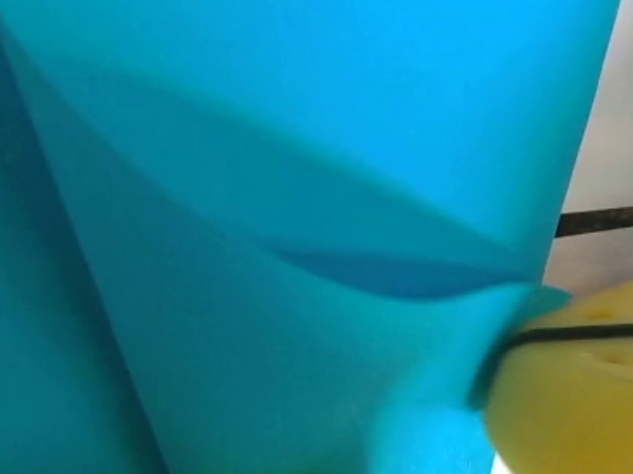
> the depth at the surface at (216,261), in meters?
Around 0.066m.
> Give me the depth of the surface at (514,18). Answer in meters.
About 0.092m from the camera.
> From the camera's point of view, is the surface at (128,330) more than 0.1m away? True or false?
false
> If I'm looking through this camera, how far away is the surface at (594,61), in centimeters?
Roughly 10.8cm.
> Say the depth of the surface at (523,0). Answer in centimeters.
Roughly 9.3cm.
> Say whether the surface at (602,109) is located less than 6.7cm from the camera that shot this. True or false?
false
